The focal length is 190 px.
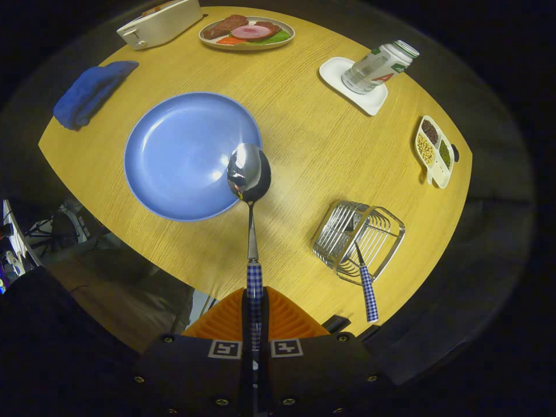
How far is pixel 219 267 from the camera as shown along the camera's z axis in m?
0.275

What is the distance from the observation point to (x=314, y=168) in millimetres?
283

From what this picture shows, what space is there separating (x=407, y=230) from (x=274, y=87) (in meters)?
0.392

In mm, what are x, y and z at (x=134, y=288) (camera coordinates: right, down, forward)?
(-283, 182, 266)

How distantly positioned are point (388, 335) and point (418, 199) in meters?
0.457

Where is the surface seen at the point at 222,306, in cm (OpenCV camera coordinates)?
(-3.4, 7.1, 10.1)

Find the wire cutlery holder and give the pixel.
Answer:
[358, 238]

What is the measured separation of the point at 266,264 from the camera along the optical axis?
0.939 feet

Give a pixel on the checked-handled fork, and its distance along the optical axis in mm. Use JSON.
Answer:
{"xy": [367, 289], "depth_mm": 190}

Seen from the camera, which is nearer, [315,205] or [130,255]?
[315,205]

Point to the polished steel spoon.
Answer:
(248, 174)

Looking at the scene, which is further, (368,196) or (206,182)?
(368,196)

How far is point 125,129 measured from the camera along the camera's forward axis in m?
0.226

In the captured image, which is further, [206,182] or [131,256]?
[131,256]

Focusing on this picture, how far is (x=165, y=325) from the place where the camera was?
241mm

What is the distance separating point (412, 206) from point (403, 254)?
11.5 centimetres

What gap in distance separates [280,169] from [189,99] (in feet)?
0.631

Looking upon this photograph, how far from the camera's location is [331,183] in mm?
289

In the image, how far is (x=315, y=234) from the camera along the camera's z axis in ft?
0.962

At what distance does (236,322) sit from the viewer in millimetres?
84
